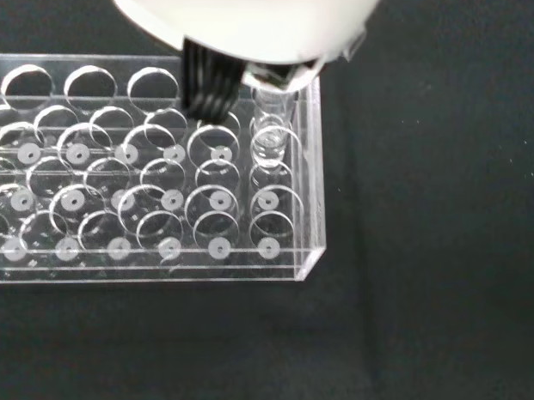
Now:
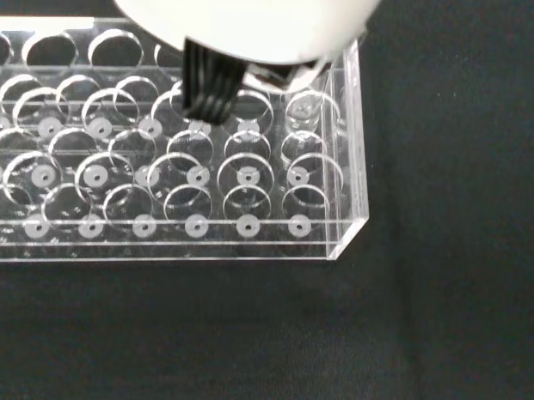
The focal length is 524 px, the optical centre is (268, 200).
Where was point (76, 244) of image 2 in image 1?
[53, 268]
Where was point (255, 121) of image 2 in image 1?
[227, 149]
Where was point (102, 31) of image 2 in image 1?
[78, 67]
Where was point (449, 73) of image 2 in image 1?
[413, 101]
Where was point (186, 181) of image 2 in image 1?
[160, 204]
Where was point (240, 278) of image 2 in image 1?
[212, 298]
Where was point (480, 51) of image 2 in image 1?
[442, 80]
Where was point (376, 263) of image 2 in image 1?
[341, 284]
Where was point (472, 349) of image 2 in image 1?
[430, 365]
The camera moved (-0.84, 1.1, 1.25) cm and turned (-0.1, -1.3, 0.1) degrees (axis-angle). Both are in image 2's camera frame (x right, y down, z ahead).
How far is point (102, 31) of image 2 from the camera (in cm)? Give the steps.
In image 1: (78, 67)
Lens distortion: small
Corrected for the turn = (78, 67) rotated by (0.1, 1.3, -0.1) degrees = (91, 67)
Disparity in y = 67 - 31 = 36 px
Pixels from centre = 67 - 200 = -133 px
Depth = (focal length * move down - pixels from centre * move ahead) / disparity = (524 * 1.1 - (-133) * 1.25) / 36 = (576.4 - (-166.25)) / 36 = 742.65 / 36 = 20.6 cm
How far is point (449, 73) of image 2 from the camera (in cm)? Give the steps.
In image 1: (413, 101)
Lens distortion: small
Corrected for the turn = (413, 101) rotated by (0.1, 1.3, -0.1) degrees = (426, 99)
Disparity in y = 99 - 73 = 26 px
Pixels from centre = 99 - 200 = -101 px
Depth = (focal length * move down - pixels from centre * move ahead) / disparity = (524 * 1.1 - (-101) * 1.25) / 26 = (576.4 - (-126.25)) / 26 = 702.65 / 26 = 27.0 cm
